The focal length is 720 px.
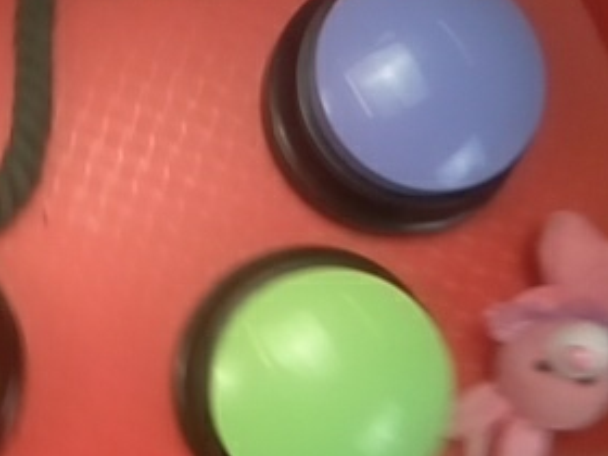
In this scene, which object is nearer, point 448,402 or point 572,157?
point 448,402

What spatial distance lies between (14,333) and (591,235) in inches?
7.41

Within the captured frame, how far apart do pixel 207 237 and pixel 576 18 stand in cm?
15.7

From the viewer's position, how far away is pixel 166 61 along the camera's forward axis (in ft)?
0.815

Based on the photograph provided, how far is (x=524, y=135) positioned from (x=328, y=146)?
0.057 meters

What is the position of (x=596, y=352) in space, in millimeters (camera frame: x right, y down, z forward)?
(86, 37, 231)

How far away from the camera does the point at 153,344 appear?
23.0 cm

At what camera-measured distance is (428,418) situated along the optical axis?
0.220m

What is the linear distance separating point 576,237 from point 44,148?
0.175 metres

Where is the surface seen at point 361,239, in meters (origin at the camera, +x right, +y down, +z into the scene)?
(0.019, 0.004, 0.253)

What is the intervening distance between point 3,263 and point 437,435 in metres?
0.146

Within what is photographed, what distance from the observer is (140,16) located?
0.249 m

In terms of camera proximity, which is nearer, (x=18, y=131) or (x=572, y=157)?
(x=18, y=131)

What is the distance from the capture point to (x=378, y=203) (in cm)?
23.6

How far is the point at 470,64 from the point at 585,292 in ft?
0.262

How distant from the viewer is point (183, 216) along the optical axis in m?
0.240

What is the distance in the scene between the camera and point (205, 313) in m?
0.228

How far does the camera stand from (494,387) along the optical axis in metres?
0.249

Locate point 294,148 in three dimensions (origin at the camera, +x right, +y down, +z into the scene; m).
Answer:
(-0.003, -0.025, 0.239)

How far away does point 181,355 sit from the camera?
226mm
